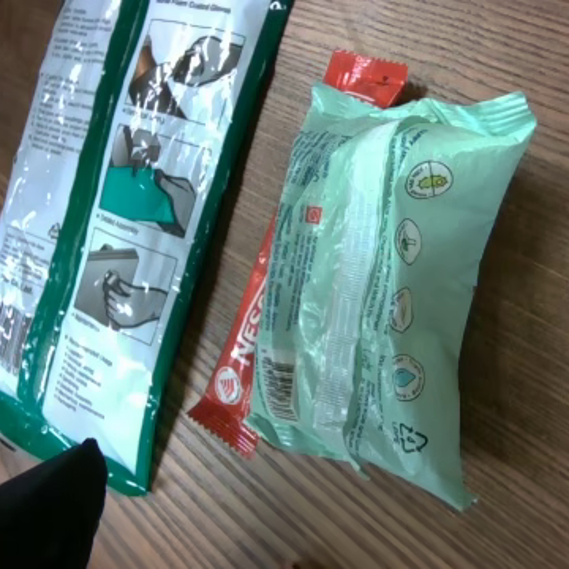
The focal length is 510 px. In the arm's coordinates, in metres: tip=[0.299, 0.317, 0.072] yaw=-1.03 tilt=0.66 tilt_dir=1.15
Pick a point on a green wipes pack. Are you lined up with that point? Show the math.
Green wipes pack: at (380, 285)
Going straight down, the gripper lands at: (423, 429)
Offset right in the picture ≈ -0.012 m
Offset up in the picture ≈ 0.039 m
Picture right, in the arm's axes = (cos(yaw), sin(yaw)) = (cos(-1.03), sin(-1.03)) = (0.515, -0.857)
Picture up, in the arm's axes = (-sin(yaw), cos(yaw)) = (0.857, 0.515)
Move = offset right · picture right + offset up · picture up = -0.012 · (0.515, -0.857) + 0.039 · (0.857, 0.515) = (0.027, 0.030) m
New position = tip + move = (0.299, 0.317) + (0.027, 0.030) = (0.326, 0.347) m
Length of the move = √(0.027² + 0.030²) = 0.040 m
Lined up (within 0.02 m)? 0.040 ≥ 0.02, so no
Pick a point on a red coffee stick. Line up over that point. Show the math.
Red coffee stick: at (236, 373)
Going straight down, the gripper lands at: (423, 429)
Offset right in the picture ≈ -0.080 m
Offset up in the picture ≈ 0.010 m
Picture right, in the arm's axes = (cos(yaw), sin(yaw)) = (cos(-1.03), sin(-1.03)) = (0.515, -0.857)
Picture up, in the arm's axes = (-sin(yaw), cos(yaw)) = (0.857, 0.515)
Move = offset right · picture right + offset up · picture up = -0.080 · (0.515, -0.857) + 0.010 · (0.857, 0.515) = (-0.033, 0.074) m
New position = tip + move = (0.299, 0.317) + (-0.033, 0.074) = (0.266, 0.391) m
Length of the move = √((-0.033)² + 0.074²) = 0.081 m
Already lined up (within 0.02 m)? 0.081 ≥ 0.02, so no
